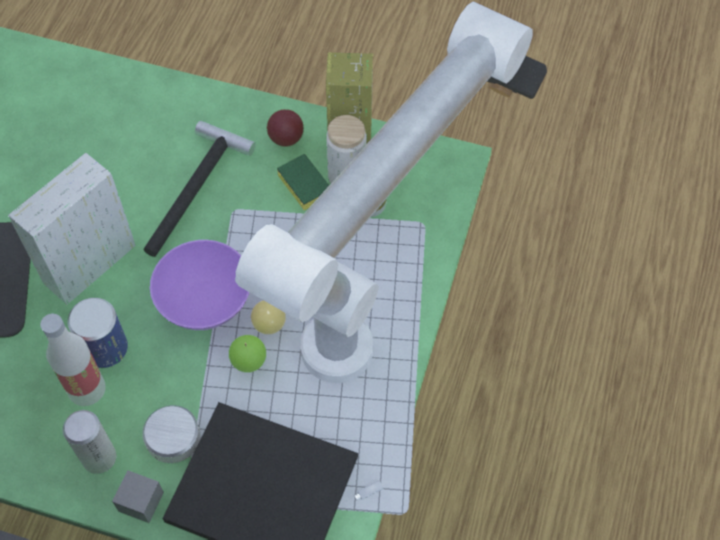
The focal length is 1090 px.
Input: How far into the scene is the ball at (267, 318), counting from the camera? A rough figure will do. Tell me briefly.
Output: The ball at (267, 318) sits about 1.7m away.
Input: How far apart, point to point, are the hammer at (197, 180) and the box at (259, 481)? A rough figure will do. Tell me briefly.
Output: Just about 0.6m.
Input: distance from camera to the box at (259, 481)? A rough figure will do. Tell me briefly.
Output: I'd estimate 1.6m.
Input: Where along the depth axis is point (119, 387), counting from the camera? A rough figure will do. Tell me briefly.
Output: I'd estimate 1.7m.
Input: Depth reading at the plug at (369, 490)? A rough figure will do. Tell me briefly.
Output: 1.6m.
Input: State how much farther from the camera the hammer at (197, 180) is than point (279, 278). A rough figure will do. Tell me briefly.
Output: Something like 0.6m.
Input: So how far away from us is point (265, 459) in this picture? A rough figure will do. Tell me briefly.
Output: Estimated at 1.7m.
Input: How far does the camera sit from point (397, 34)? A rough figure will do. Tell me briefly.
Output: Close to 3.2m.
